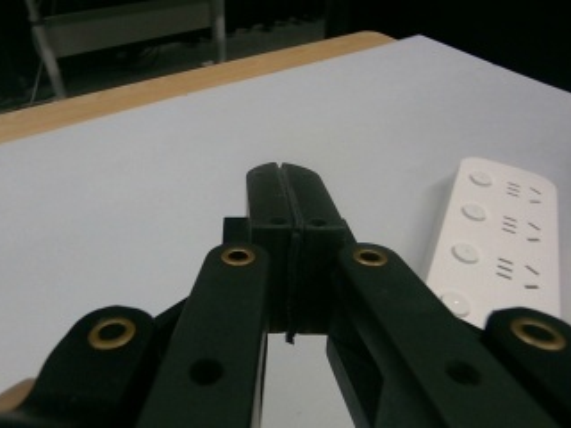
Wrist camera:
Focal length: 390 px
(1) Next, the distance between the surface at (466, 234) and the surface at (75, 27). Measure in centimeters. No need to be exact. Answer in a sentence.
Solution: Between the surface at (466, 234) and the surface at (75, 27), the distance is 183 centimeters.
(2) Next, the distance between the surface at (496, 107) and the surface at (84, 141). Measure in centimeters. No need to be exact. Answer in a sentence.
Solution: Between the surface at (496, 107) and the surface at (84, 141), the distance is 45 centimeters.
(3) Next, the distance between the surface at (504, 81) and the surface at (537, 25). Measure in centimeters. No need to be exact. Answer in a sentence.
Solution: Between the surface at (504, 81) and the surface at (537, 25), the distance is 49 centimeters.
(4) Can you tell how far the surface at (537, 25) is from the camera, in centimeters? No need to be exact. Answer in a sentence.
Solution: Looking through the camera, the surface at (537, 25) is about 87 centimeters away.
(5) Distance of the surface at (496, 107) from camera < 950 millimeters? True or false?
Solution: True
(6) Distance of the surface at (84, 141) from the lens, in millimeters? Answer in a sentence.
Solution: The surface at (84, 141) lies at roughly 361 millimeters from the camera.
